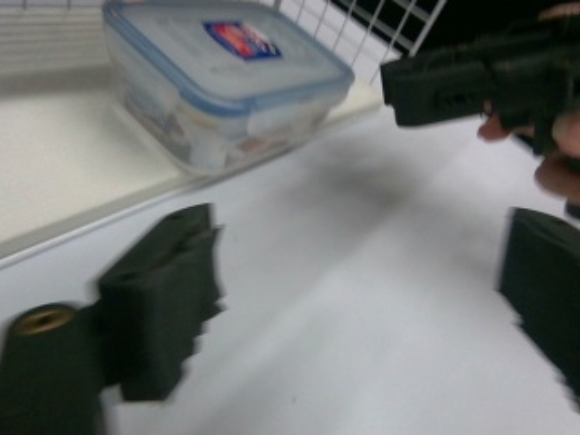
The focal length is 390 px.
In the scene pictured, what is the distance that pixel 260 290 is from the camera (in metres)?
0.193

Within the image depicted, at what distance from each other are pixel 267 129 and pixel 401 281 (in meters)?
0.119

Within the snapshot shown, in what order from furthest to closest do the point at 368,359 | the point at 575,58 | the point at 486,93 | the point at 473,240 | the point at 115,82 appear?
the point at 473,240
the point at 115,82
the point at 368,359
the point at 486,93
the point at 575,58

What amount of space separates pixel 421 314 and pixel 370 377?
5.7 cm

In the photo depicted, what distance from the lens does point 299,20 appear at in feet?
1.367

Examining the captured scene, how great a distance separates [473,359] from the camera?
0.212 meters

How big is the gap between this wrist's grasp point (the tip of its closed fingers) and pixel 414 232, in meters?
0.172

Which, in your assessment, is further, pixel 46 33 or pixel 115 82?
pixel 46 33

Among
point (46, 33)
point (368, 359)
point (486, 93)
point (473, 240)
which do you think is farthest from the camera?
point (473, 240)

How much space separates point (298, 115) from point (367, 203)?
9.0cm

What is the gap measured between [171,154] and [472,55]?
0.530 feet

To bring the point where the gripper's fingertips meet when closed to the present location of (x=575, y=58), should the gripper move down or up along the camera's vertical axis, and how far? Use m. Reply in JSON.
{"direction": "up", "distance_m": 0.069}

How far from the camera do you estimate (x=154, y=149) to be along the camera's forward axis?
0.211 meters

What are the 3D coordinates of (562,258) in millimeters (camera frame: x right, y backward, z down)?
(55, -75, 8)

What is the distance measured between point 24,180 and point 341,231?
161mm

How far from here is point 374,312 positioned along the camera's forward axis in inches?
8.21

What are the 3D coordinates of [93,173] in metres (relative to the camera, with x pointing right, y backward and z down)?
(-0.090, -0.187, -0.020)

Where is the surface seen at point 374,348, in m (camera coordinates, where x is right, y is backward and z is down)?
(0.042, -0.193, 0.066)

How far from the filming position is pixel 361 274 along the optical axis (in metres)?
0.224

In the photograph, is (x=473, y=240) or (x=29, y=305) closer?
(x=29, y=305)

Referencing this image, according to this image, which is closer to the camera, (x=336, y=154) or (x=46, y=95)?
(x=46, y=95)

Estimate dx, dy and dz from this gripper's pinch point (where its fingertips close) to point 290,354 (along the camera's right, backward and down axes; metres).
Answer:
(-0.019, -0.065, 0.055)

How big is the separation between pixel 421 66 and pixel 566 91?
70 mm

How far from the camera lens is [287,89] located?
0.197 m

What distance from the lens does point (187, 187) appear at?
0.706ft

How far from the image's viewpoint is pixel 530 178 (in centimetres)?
41.0

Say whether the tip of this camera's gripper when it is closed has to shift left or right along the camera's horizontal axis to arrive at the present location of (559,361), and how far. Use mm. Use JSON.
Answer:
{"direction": "right", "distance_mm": 36}
